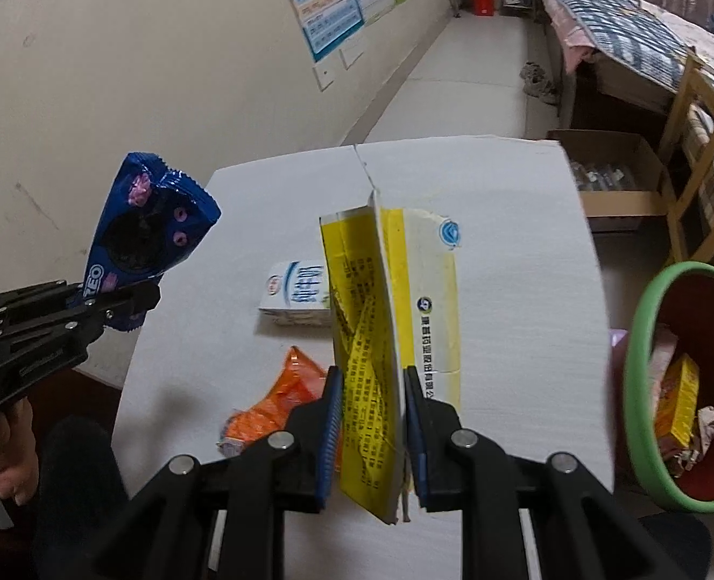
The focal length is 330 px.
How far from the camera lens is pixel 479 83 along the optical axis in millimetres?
1226

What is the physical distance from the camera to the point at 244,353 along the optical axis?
1.067 ft

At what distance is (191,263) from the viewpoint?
0.419 metres

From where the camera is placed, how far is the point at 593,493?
0.161ft

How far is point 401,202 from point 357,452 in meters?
0.305

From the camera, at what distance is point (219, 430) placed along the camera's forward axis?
291 millimetres

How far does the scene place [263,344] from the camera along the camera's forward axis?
0.324 m

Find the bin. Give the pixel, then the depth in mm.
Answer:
[639, 344], 187 mm

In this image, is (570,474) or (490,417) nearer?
(570,474)

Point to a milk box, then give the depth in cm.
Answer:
(297, 292), 29.5 cm

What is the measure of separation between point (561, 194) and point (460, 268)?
16.0 centimetres

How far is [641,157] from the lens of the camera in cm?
56.4

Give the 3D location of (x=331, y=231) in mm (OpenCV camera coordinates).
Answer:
(-10, -22, 122)

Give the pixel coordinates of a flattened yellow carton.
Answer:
[391, 322]

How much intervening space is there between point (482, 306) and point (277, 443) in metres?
0.243

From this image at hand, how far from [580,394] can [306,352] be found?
24.8cm

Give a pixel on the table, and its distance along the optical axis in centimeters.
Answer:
(510,214), 31.8 centimeters

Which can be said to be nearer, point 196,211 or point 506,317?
point 196,211

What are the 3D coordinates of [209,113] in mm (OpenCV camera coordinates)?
(-321, -377, 589)

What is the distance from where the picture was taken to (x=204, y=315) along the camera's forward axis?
1.200 feet

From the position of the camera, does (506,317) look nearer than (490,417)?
No
